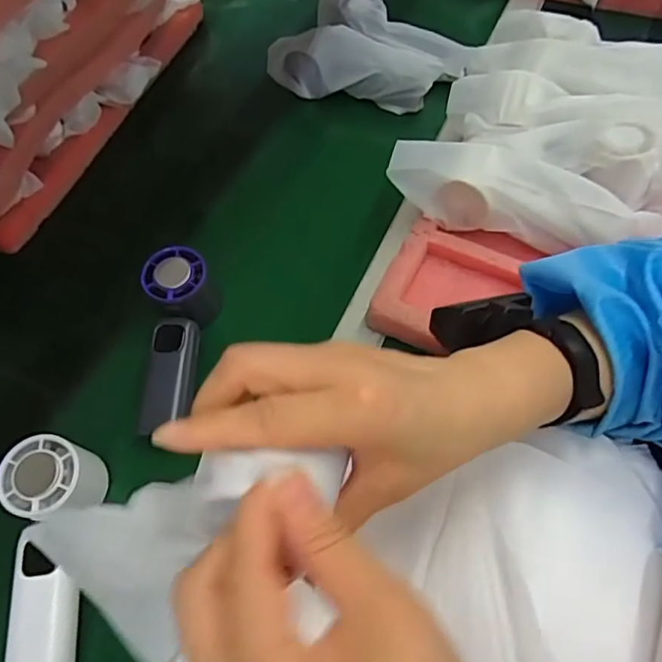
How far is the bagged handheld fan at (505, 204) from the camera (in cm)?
49.0
